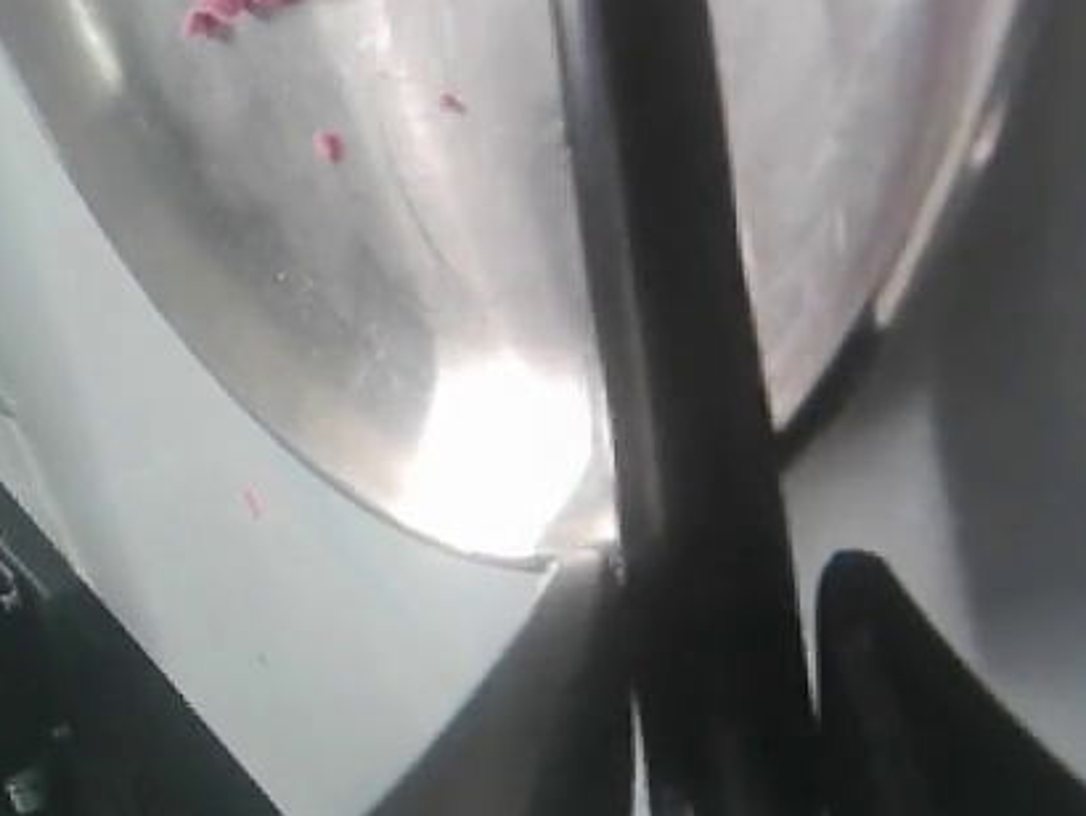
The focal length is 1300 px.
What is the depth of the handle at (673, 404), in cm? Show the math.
Actual span ≈ 1.2 cm
Edge pixels: (611, 413), (763, 393)
Span in the image = √((763 − 611)² + (413 − 393)²) = 153 px
Depth = focal length × actual span / span in the image = 1300 × 1.2 / 153 = 10.2 cm
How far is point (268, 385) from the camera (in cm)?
22.8
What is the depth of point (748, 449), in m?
0.103
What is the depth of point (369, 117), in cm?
19.2
